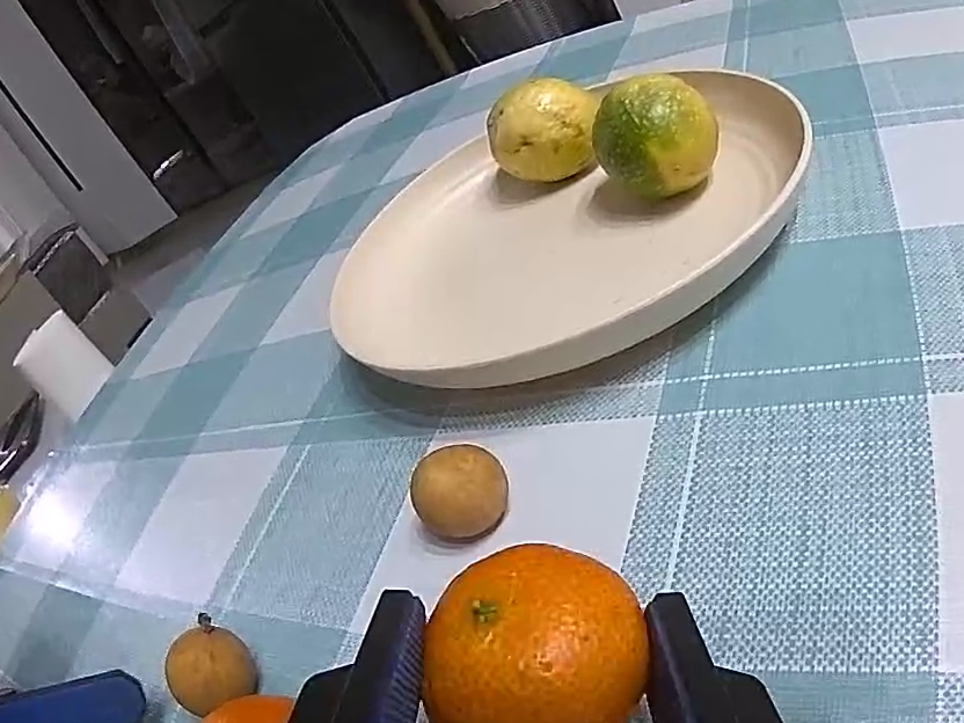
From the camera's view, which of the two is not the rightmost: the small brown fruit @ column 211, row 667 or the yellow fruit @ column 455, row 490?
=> The small brown fruit.
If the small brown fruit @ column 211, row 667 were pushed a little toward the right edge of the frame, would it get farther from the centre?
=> No.
